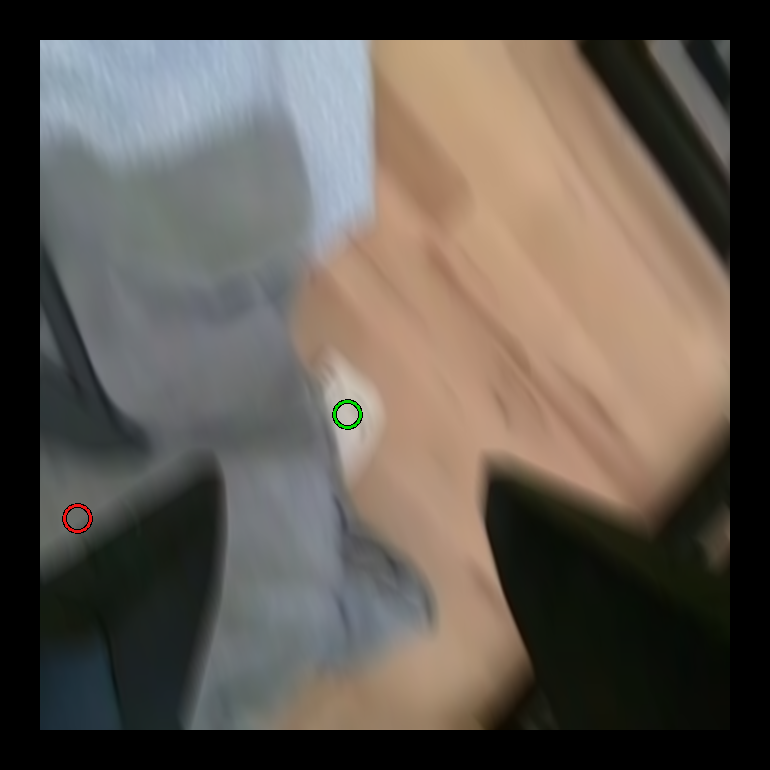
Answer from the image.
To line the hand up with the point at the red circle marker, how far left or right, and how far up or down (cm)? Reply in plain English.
The planar move that aligns the end effector with the point at the red circle marker is 9.3 cm left and 7.2 cm down.

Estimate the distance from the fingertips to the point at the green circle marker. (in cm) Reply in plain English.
From the end effector fingertips to the point at the green circle marker it is 19.1 cm.

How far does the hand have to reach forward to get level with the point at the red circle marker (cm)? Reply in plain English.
The approach depth from the fingertips to the point at the red circle marker is about 10.2 cm.

